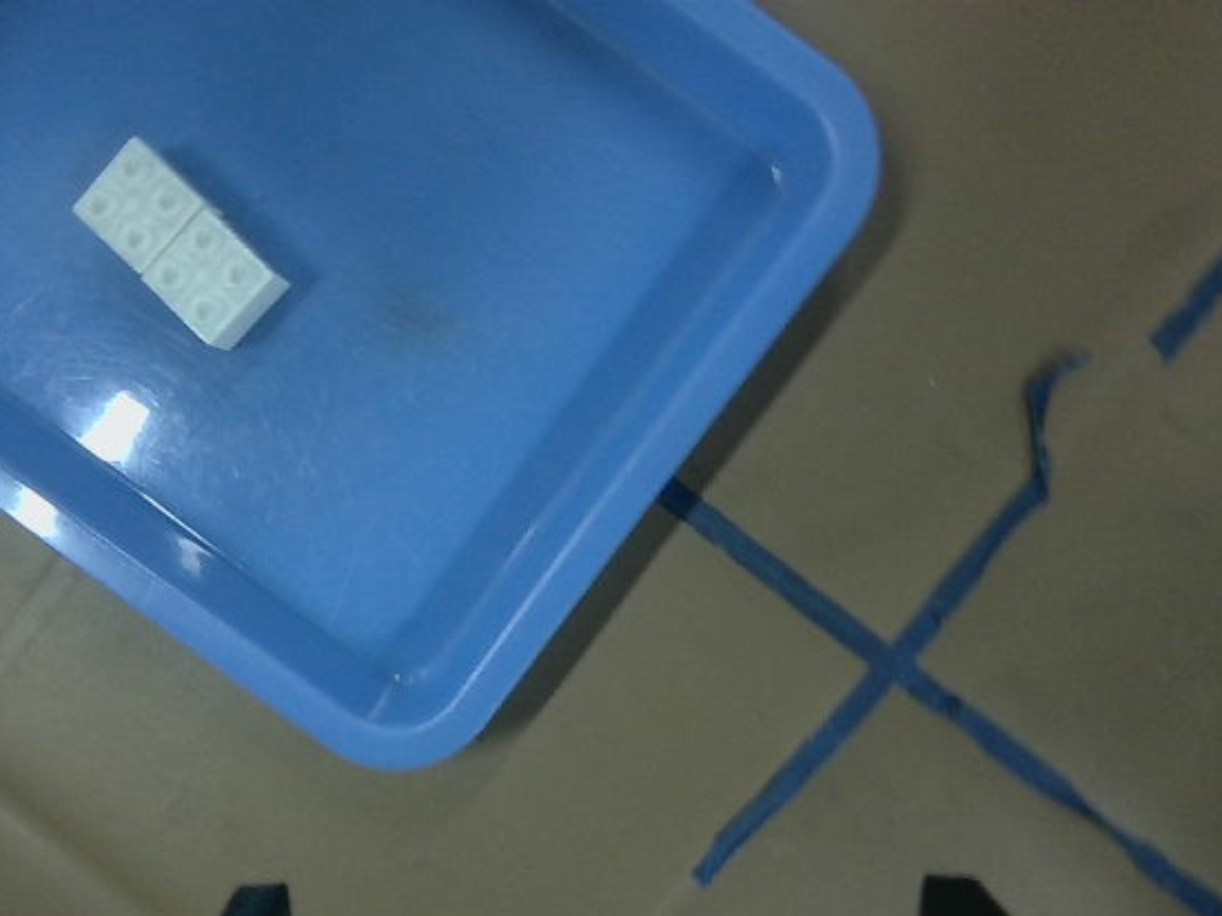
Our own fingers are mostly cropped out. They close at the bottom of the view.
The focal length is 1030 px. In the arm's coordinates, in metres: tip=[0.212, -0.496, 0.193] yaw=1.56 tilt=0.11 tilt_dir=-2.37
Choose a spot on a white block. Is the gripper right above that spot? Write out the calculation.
White block: pixel (211, 278)
Spot straight below the gripper: (604, 689)
Offset right in the image ~ -0.128 m
Offset up in the image ~ 0.141 m
Image right, in the arm's axes = (cos(yaw), sin(yaw)) = (cos(1.56), sin(1.56)) = (0.011, 1.000)
Image up, in the arm's axes = (-sin(yaw), cos(yaw)) = (-1.000, 0.011)
Move = offset right * image right + offset up * image up = -0.128 * (0.011, 1.000) + 0.141 * (-1.000, 0.011) = (-0.142, -0.126) m
Target = tip + move = (0.212, -0.496) + (-0.142, -0.126) = (0.070, -0.622) m
Distance to move = sqrt((-0.142)**2 + (-0.126)**2) = 0.190 m
Lined up (within 0.02 m)? 0.190 >= 0.02, so no
